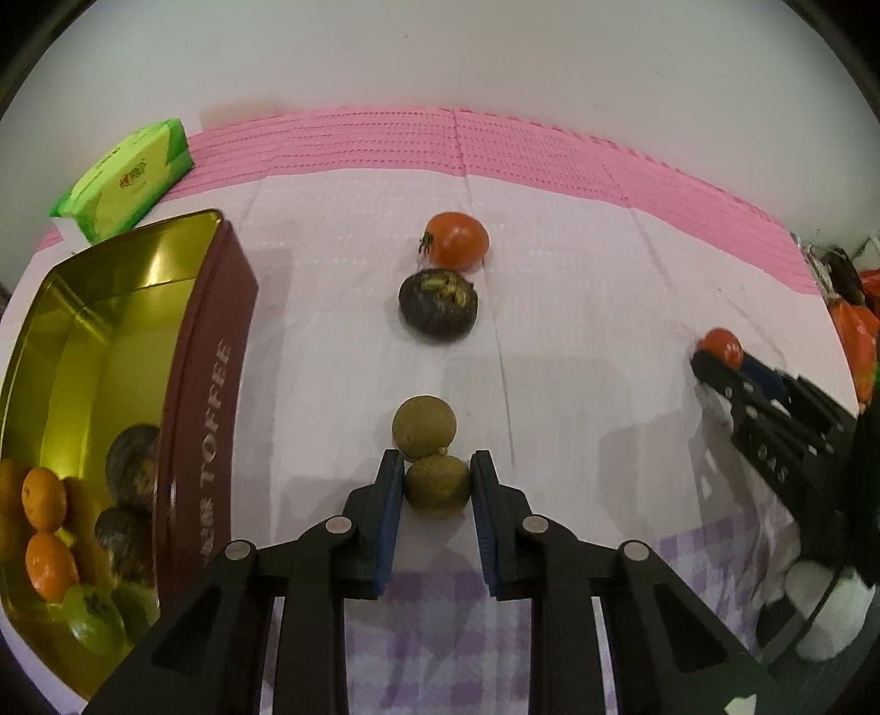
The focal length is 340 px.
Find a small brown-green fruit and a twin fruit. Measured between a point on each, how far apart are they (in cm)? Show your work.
Small brown-green fruit: pixel (439, 484), depth: about 10.8 cm
Twin fruit: pixel (424, 427), depth: about 11.6 cm
Offset in the image plane: about 1.9 cm
Depth offset = 11.6 - 10.8 = 0.8 cm
Distance = sqrt(offset in the image plane^2 + depth offset^2) = sqrt(1.9^2 + 0.8^2) = 2.1 cm
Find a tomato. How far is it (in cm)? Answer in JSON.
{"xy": [457, 240], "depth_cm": 15.9}
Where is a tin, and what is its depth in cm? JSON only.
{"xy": [220, 341], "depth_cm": 12.2}
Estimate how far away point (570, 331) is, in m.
0.170
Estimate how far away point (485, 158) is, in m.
0.240
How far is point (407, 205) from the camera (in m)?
0.200
